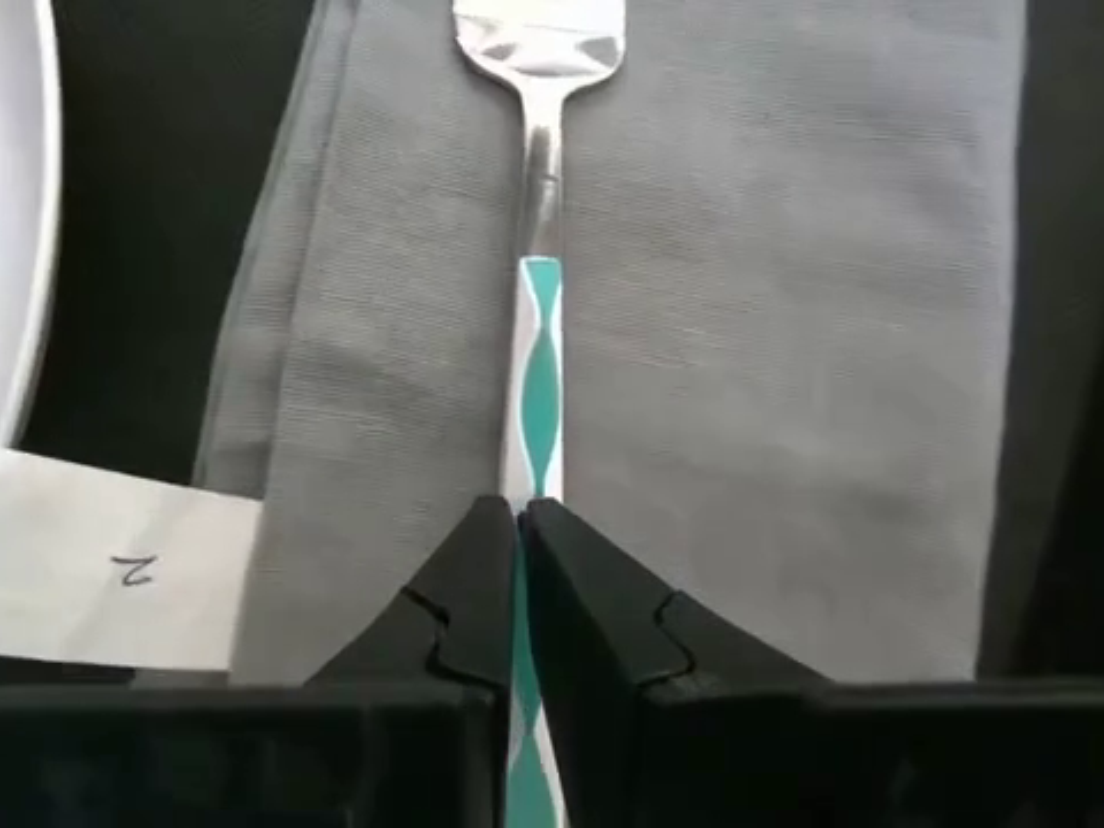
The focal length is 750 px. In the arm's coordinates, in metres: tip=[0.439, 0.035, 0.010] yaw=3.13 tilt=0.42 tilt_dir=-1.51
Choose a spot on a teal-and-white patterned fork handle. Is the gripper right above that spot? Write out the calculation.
Teal-and-white patterned fork handle: at (537, 376)
Going straight down, the gripper lands at: (531, 531)
Gap right in the picture ≈ 0.001 m
Gap up in the picture ≈ 0.023 m
Picture right, in the arm's axes = (cos(yaw), sin(yaw)) = (cos(3.13), sin(3.13)) = (-1.000, 0.012)
Picture up, in the arm's axes = (-sin(yaw), cos(yaw)) = (-0.012, -1.000)
Move = gap right · picture right + gap up · picture up = 0.001 · (-1.000, 0.012) + 0.023 · (-0.012, -1.000) = (-0.001, -0.023) m
New position = tip + move = (0.439, 0.035) + (-0.001, -0.023) = (0.438, 0.012) m
Distance to move = √((-0.001)² + (-0.023)²) = 0.023 m
Lined up (within 0.02 m)? 0.023 ≥ 0.02, so no
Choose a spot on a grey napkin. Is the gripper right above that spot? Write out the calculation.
Grey napkin: at (792, 162)
Going straight down, the gripper lands at: (531, 531)
Gap right in the picture ≈ 0.043 m
Gap up in the picture ≈ 0.060 m
Picture right, in the arm's axes = (cos(yaw), sin(yaw)) = (cos(3.13), sin(3.13)) = (-1.000, 0.012)
Picture up, in the arm's axes = (-sin(yaw), cos(yaw)) = (-0.012, -1.000)
Move = gap right · picture right + gap up · picture up = 0.043 · (-1.000, 0.012) + 0.060 · (-0.012, -1.000) = (-0.044, -0.059) m
New position = tip + move = (0.439, 0.035) + (-0.044, -0.059) = (0.395, -0.024) m
Distance to move = √((-0.044)² + (-0.059)²) = 0.074 m
Lined up (within 0.02 m)? 0.074 ≥ 0.02, so no
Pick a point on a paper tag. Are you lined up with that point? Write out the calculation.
Paper tag: at (102, 555)
Going straight down, the gripper lands at: (531, 531)
Gap right in the picture ≈ -0.056 m
Gap up in the picture ≈ -0.002 m
Picture right, in the arm's axes = (cos(yaw), sin(yaw)) = (cos(3.13), sin(3.13)) = (-1.000, 0.012)
Picture up, in the arm's axes = (-sin(yaw), cos(yaw)) = (-0.012, -1.000)
Move = gap right · picture right + gap up · picture up = -0.056 · (-1.000, 0.012) + (-0.002) · (-0.012, -1.000) = (0.056, 0.001) m
New position = tip + move = (0.439, 0.035) + (0.056, 0.001) = (0.495, 0.036) m
Distance to move = √(0.056² + 0.001²) = 0.056 m
Lined up (within 0.02 m)? 0.056 ≥ 0.02, so no
